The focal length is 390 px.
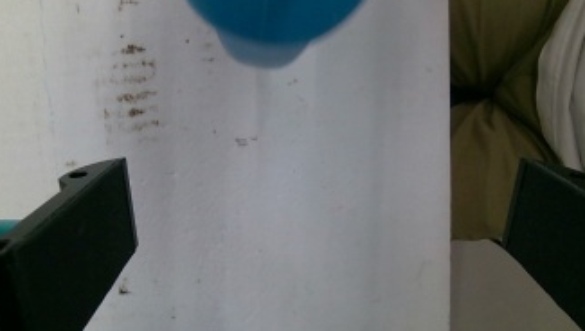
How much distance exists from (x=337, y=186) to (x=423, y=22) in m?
0.142

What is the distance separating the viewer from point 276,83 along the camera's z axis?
291mm

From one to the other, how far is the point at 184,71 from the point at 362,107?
136mm

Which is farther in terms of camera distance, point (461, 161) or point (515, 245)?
point (461, 161)

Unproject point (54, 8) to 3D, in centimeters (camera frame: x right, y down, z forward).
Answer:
(-16.8, -11.1, 27.0)

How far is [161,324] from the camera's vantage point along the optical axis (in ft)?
0.972

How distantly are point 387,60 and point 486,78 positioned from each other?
0.768 feet

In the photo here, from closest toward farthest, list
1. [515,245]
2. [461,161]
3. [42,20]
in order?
[515,245] → [42,20] → [461,161]

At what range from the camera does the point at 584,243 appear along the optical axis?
0.257 ft

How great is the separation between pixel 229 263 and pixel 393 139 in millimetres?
158

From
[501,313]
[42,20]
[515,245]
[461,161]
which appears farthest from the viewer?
[501,313]

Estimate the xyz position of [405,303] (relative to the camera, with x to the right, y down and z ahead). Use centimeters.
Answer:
(9.1, 11.0, 31.4)

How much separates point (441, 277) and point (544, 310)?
1.047 meters

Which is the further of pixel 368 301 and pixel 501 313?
pixel 501 313

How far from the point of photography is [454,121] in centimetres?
46.2

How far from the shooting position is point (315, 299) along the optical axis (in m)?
0.307

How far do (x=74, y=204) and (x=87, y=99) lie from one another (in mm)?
238

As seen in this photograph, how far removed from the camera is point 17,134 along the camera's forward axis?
27.5 cm

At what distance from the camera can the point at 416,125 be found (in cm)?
30.5

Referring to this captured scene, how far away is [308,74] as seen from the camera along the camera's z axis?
29.3 centimetres

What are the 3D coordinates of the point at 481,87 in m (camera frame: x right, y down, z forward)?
(0.232, -0.096, 0.482)

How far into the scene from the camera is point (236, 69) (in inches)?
11.31
